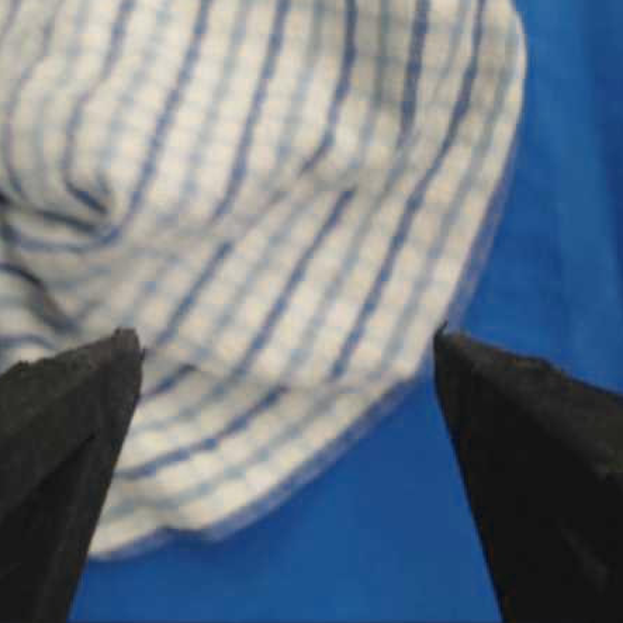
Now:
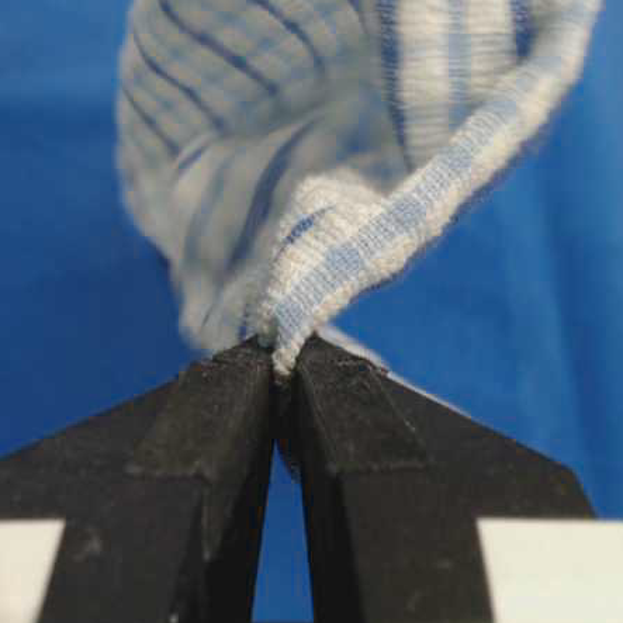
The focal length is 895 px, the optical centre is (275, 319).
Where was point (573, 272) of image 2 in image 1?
out of view
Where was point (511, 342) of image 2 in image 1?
[559, 286]
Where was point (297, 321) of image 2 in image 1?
moved
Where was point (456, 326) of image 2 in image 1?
[497, 267]
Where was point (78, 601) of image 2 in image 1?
on the gripper
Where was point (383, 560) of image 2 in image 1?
on the gripper
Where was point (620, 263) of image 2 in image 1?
out of view
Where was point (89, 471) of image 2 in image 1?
on the gripper
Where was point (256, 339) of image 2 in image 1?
on the gripper
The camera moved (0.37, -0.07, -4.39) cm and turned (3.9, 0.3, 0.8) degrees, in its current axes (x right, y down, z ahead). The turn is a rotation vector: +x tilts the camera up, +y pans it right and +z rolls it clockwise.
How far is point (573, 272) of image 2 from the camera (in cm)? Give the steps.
Same point in image 1: out of view, so can't triangulate
Depth by eye ≈ 37.1 cm
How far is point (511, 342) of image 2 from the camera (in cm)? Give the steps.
Same point in image 1: (559, 286)
Lens distortion: small
Without the rotation = (559, 286) rotated by (-3.9, -0.3, -0.8) degrees = (554, 343)
Disparity in x = 554 − 511 = 43 px
Pixels from centre = 554 − 275 = 279 px
Depth = (focal length × move right − pixels from centre × move ahead) ÷ disparity = (895 × 0.37 − 279 × (-4.39)) ÷ 43 = (331.15 − (-1224.81)) ÷ 43 = 1555.96 ÷ 43 = 36.2 cm
